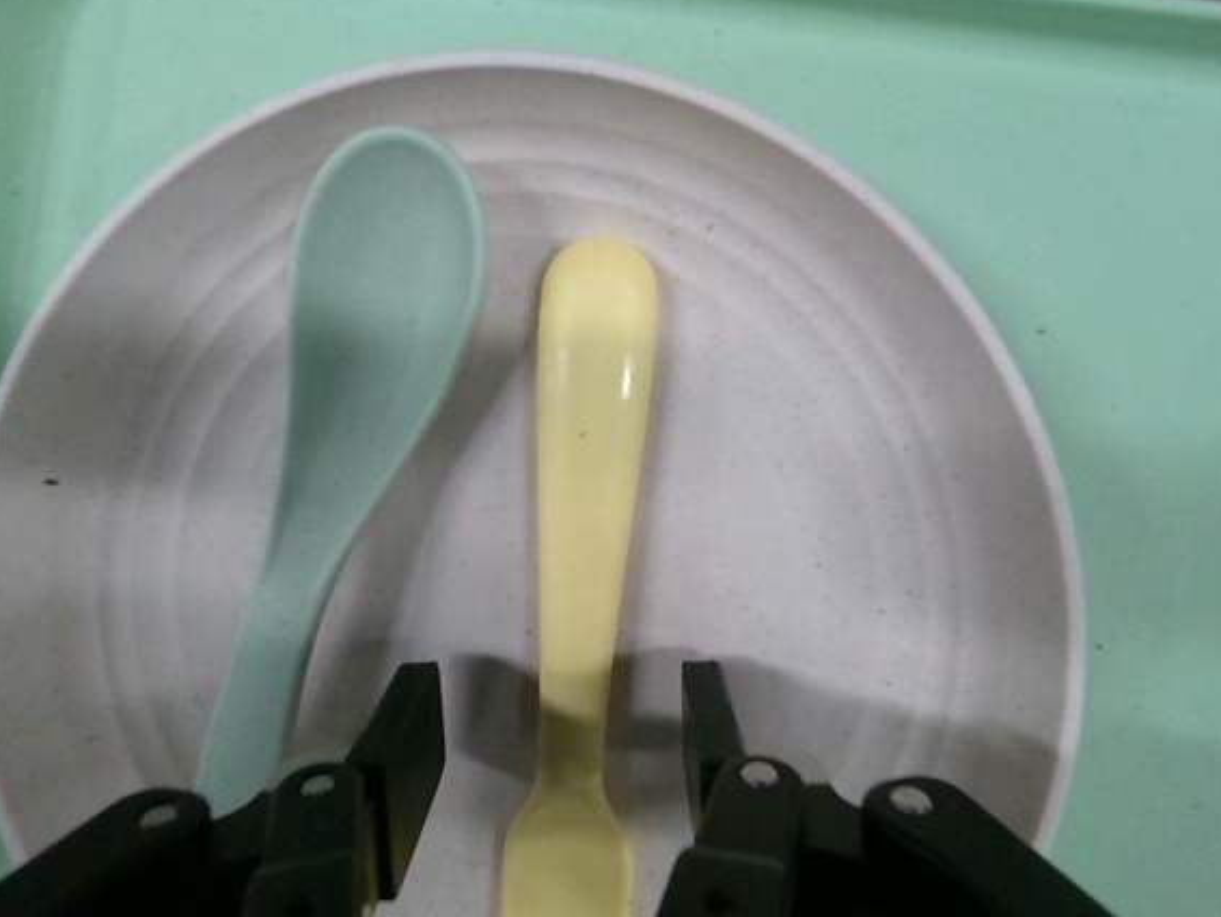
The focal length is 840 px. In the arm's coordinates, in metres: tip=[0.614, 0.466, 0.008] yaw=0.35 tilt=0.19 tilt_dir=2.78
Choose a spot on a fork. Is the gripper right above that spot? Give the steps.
Fork: at (592, 445)
Going straight down, the gripper lands at: (560, 706)
Offset right in the image: about 0.009 m
Offset up in the image: about 0.051 m
Image right, in the arm's axes = (cos(yaw), sin(yaw)) = (cos(0.35), sin(0.35)) = (0.939, 0.343)
Image up, in the arm's axes = (-sin(yaw), cos(yaw)) = (-0.343, 0.939)
Move = offset right * image right + offset up * image up = 0.009 * (0.939, 0.343) + 0.051 * (-0.343, 0.939) = (-0.009, 0.051) m
Goal = tip + move = (0.614, 0.466) + (-0.009, 0.051) = (0.605, 0.517) m
Distance to move = sqrt((-0.009)^2 + 0.051^2) = 0.052 m
Lined up (within 0.02 m)? 0.052 >= 0.02, so no
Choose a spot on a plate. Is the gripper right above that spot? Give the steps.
Plate: at (846, 484)
Going straight down, the gripper lands at: (560, 706)
Offset right in the image: about 0.056 m
Offset up in the image: about 0.042 m
Image right, in the arm's axes = (cos(yaw), sin(yaw)) = (cos(0.35), sin(0.35)) = (0.939, 0.343)
Image up, in the arm's axes = (-sin(yaw), cos(yaw)) = (-0.343, 0.939)
Move = offset right * image right + offset up * image up = 0.056 * (0.939, 0.343) + 0.042 * (-0.343, 0.939) = (0.038, 0.059) m
Goal = tip + move = (0.614, 0.466) + (0.038, 0.059) = (0.652, 0.525) m
Distance to move = sqrt(0.038^2 + 0.059^2) = 0.070 m
Lined up (within 0.02 m)? 0.070 >= 0.02, so no
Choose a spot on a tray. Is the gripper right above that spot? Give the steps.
Tray: at (1127, 203)
Going straight down, the gripper lands at: (560, 706)
Offset right in the image: about 0.108 m
Offset up in the image: about 0.095 m
Image right, in the arm's axes = (cos(yaw), sin(yaw)) = (cos(0.35), sin(0.35)) = (0.939, 0.343)
Image up, in the arm's axes = (-sin(yaw), cos(yaw)) = (-0.343, 0.939)
Move = offset right * image right + offset up * image up = 0.108 * (0.939, 0.343) + 0.095 * (-0.343, 0.939) = (0.069, 0.126) m
Goal = tip + move = (0.614, 0.466) + (0.069, 0.126) = (0.683, 0.592) m
Distance to move = sqrt(0.069^2 + 0.126^2) = 0.144 m
Lined up (within 0.02 m)? 0.144 >= 0.02, so no
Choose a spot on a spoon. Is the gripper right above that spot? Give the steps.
Spoon: at (365, 357)
Going straight down, the gripper lands at: (560, 706)
Offset right in the image: about -0.033 m
Offset up in the image: about 0.069 m
Image right, in the arm's axes = (cos(yaw), sin(yaw)) = (cos(0.35), sin(0.35)) = (0.939, 0.343)
Image up, in the arm's axes = (-sin(yaw), cos(yaw)) = (-0.343, 0.939)
Move = offset right * image right + offset up * image up = -0.033 * (0.939, 0.343) + 0.069 * (-0.343, 0.939) = (-0.055, 0.053) m
Goal = tip + move = (0.614, 0.466) + (-0.055, 0.053) = (0.559, 0.519) m
Distance to move = sqrt((-0.055)^2 + 0.053^2) = 0.076 m
Lined up (within 0.02 m)? 0.076 >= 0.02, so no
